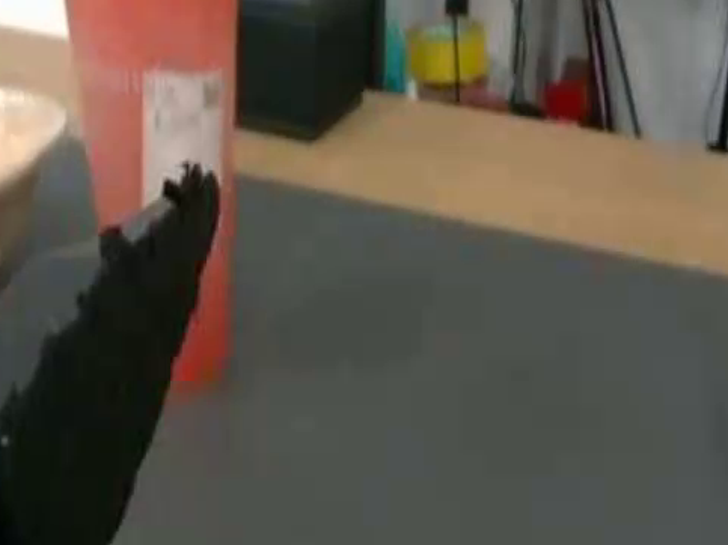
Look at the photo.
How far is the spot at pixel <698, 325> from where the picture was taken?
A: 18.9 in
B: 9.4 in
A
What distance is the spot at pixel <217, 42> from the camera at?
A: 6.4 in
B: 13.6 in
B
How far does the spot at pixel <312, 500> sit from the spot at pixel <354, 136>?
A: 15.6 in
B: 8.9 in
A
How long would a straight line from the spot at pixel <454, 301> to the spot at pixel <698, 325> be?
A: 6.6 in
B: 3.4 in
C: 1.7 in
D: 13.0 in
A
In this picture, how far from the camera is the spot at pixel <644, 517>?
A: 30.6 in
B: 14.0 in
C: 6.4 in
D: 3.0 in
B
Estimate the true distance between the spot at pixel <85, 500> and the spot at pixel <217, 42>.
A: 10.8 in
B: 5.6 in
A
